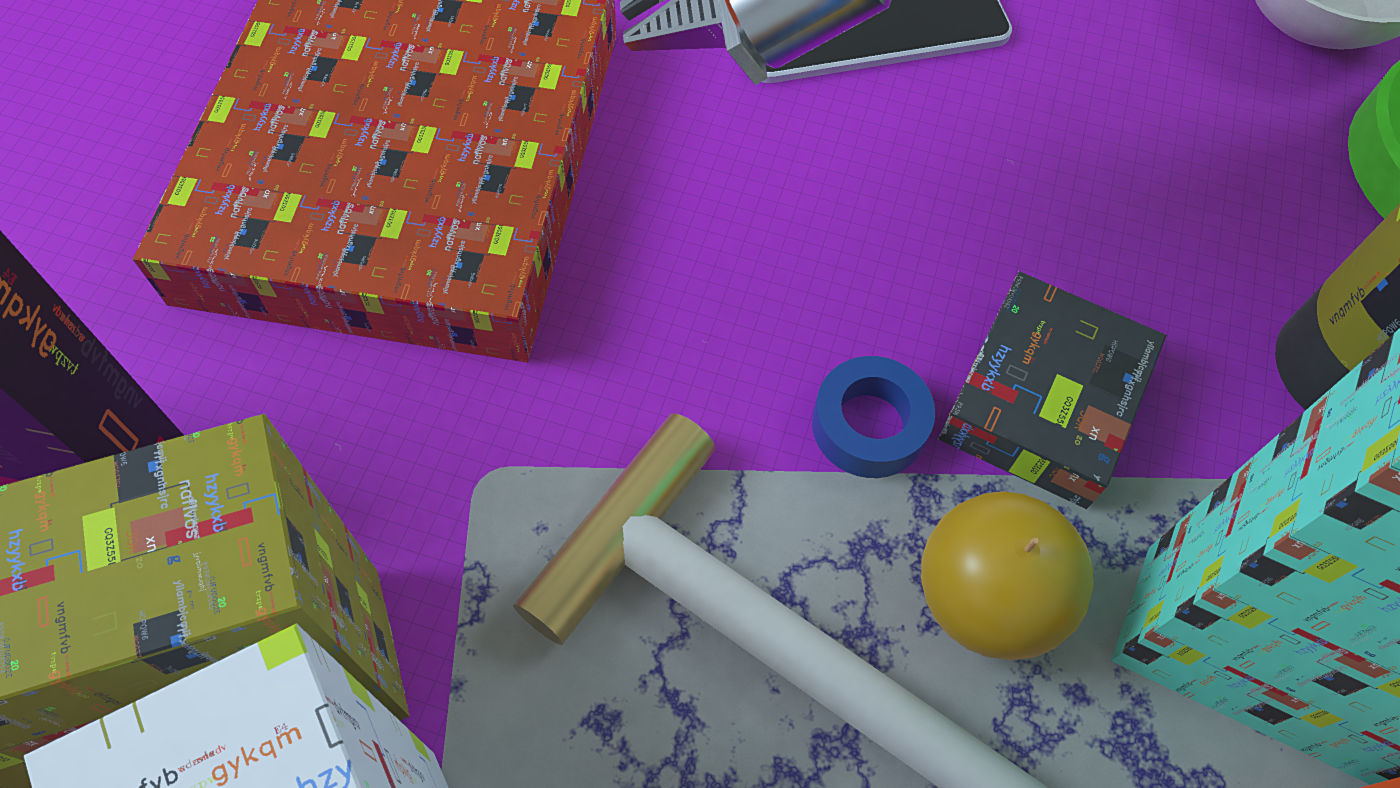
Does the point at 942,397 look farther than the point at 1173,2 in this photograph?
No

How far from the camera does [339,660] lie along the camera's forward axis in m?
0.371

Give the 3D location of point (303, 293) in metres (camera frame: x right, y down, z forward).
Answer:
(-0.183, -0.046, 0.513)

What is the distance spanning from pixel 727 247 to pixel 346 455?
0.214 metres

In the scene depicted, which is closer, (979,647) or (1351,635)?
(1351,635)

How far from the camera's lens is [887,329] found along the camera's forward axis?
21.76 inches

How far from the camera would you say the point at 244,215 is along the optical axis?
0.523 meters

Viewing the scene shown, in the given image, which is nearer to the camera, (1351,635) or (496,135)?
(1351,635)

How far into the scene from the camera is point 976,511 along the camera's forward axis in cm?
45.0

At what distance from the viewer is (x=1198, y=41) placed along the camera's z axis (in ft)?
2.130

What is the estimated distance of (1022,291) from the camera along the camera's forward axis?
1.738 ft

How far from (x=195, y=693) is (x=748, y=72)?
27.6cm

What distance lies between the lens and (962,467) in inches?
20.44

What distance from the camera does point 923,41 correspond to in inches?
24.87

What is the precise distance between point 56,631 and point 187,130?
36.4cm

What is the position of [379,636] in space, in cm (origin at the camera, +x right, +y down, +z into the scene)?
(-12.7, 9.6, 44.2)

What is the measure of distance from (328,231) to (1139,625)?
1.310 ft
